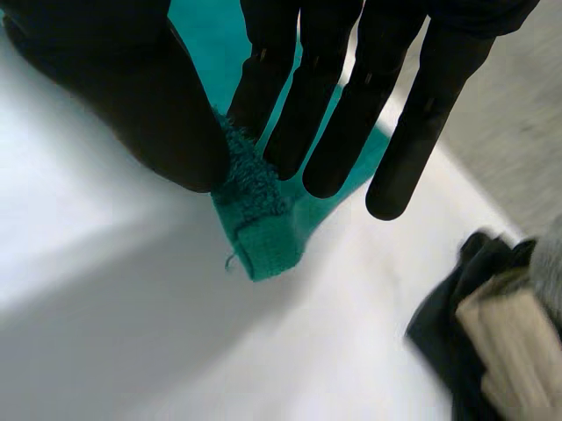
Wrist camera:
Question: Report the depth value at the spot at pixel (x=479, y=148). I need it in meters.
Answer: 0.56 meters.

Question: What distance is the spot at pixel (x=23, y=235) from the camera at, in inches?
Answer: 6 inches.

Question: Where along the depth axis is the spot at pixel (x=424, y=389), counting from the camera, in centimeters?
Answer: 23 centimeters.

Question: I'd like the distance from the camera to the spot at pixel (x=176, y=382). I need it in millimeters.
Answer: 151 millimeters.

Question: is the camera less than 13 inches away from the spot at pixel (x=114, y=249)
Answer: Yes.

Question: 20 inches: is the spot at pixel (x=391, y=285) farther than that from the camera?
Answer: No.

